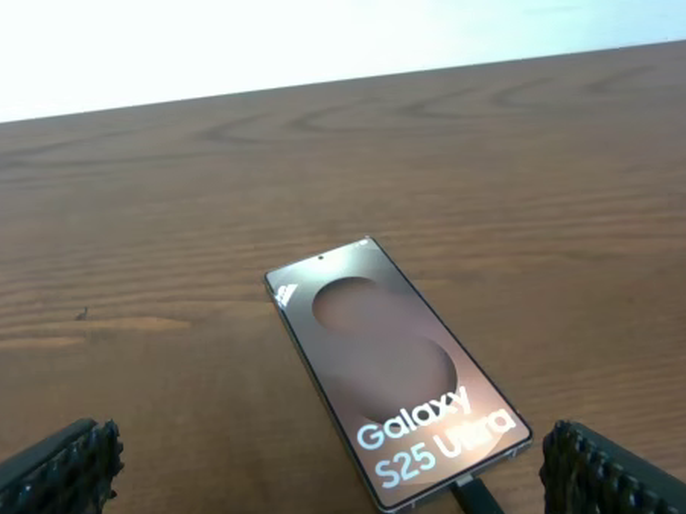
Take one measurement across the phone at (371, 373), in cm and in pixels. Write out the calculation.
Real size ≈ 7.7 cm
Endpoints: (323, 398), (451, 333)
Apparent size = √((451 - 323)² + (398 - 333)²) = 144 px
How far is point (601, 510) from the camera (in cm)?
7.7
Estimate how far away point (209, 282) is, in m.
0.32
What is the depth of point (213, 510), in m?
0.21
